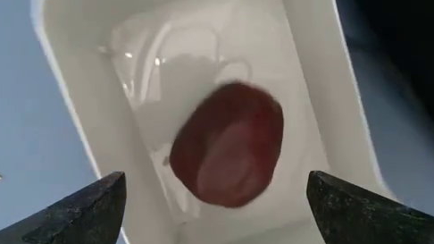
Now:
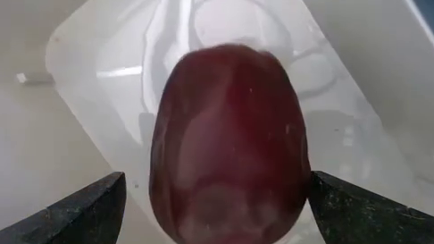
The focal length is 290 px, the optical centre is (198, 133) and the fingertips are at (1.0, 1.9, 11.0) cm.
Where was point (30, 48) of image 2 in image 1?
[104, 30]
